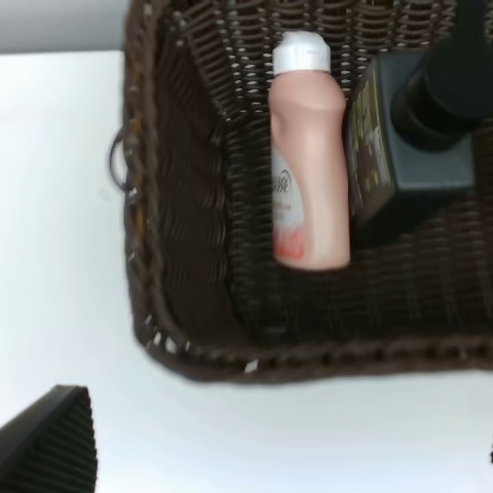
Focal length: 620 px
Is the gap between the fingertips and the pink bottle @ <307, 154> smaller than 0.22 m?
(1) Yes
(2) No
(1)
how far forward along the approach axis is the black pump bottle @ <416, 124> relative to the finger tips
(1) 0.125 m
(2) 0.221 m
(1)
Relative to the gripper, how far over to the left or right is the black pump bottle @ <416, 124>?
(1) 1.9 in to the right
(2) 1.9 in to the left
(1)
